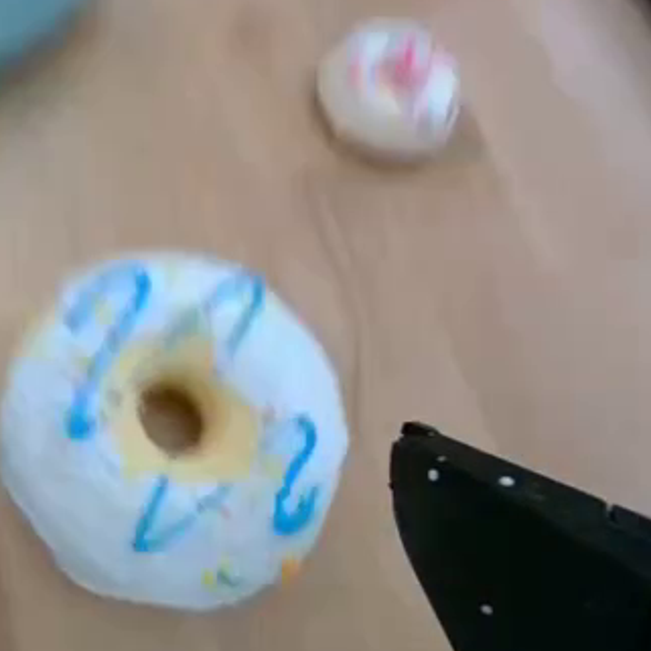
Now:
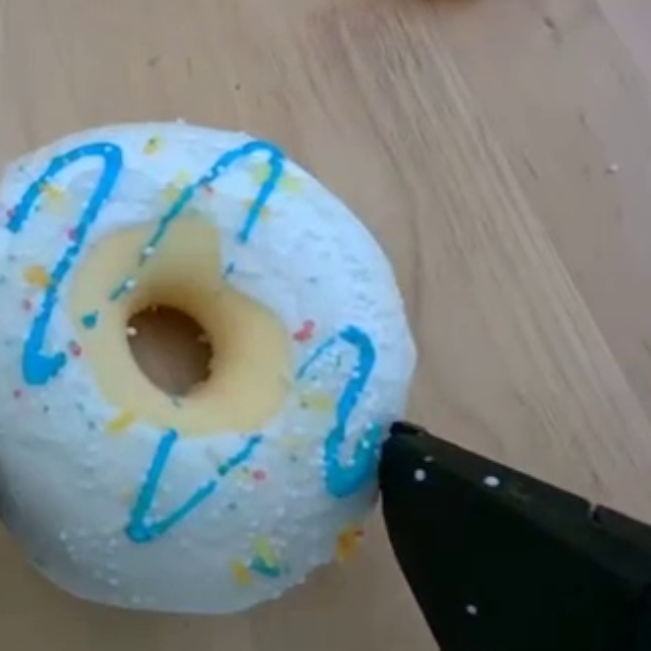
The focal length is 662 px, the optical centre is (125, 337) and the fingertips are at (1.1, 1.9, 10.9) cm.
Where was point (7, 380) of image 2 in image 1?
[53, 433]
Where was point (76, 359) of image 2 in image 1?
[103, 422]
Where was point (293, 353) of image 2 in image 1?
[258, 431]
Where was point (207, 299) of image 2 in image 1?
[202, 387]
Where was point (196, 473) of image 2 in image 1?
[182, 507]
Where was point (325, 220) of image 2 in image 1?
[292, 341]
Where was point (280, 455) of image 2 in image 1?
[243, 500]
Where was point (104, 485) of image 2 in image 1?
[117, 511]
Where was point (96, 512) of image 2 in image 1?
[110, 529]
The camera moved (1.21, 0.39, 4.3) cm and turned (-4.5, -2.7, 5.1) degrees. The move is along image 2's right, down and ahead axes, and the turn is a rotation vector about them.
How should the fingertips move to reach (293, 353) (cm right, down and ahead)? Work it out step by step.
Match in image 1: (258, 431)
Lens distortion: small
Without the rotation = (258, 431) rotated by (4.5, 2.7, -5.1) degrees = (295, 366)
Shift in y = 366 - 353 = 13 px
Pixels from centre = 366 - 337 = 29 px
Depth = (focal length · move down - pixels from centre · move ahead) / shift = (662 · 0.39 - 29 · 4.3) / 13 = (258.18 - 124.7) / 13 = 133.48 / 13 = 10.3 cm
Right of the camera = (x - centre x) · depth / focal length = (293 - 125) · 10.3 / 662 = 2.6 cm
Down from the camera = (y - centre y) · depth / focal length = (353 - 337) · 10.3 / 662 = 0.2 cm
From the fingertips = (right, down, depth) - fingertips = (2.6, 0.2, 10.3) - (1.1, 1.9, 10.9) = (1.5, -1.7, -0.6) cm
If I closed now, would that point be between the fingertips? maybe
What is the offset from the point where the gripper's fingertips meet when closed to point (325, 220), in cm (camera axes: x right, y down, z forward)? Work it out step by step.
Match in image 1: (292, 341)
Lens distortion: small
Without the rotation = (292, 341) rotated by (4.5, 2.7, -5.1) degrees = (324, 272)
Shift in y = 272 - 220 = 52 px
Pixels from centre = 272 - 337 = -65 px
Depth = (focal length · move down - pixels from centre · move ahead) / shift = (662 · 0.39 - (-65) · 4.3) / 52 = (258.18 - (-279.5)) / 52 = 537.68 / 52 = 10.3 cm
Right of the camera = (x - centre x) · depth / focal length = (325 - 125) · 10.3 / 662 = 3.1 cm
Down from the camera = (y - centre y) · depth / focal length = (220 - 337) · 10.3 / 662 = -1.8 cm
From the fingertips = (right, down, depth) - fingertips = (3.1, -1.8, 10.3) - (1.1, 1.9, 10.9) = (2.0, -3.7, -0.6) cm
If I closed now, would that point be between the fingertips? no
